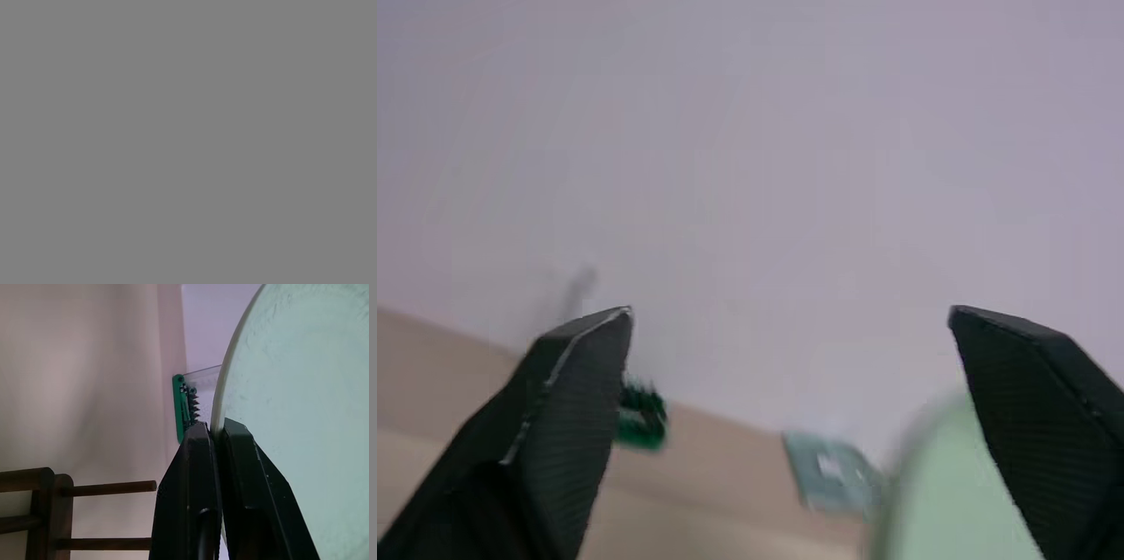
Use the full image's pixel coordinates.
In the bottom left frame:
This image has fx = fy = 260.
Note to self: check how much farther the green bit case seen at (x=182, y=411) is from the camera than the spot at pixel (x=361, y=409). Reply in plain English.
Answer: by 395 millimetres
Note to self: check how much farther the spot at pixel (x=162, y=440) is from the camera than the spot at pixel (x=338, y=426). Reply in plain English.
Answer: by 316 millimetres
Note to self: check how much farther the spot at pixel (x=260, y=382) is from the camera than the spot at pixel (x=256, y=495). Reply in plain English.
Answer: by 54 millimetres
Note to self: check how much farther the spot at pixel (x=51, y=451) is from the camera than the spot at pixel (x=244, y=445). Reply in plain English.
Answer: by 143 millimetres
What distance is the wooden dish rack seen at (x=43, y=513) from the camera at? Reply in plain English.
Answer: About 191 millimetres.
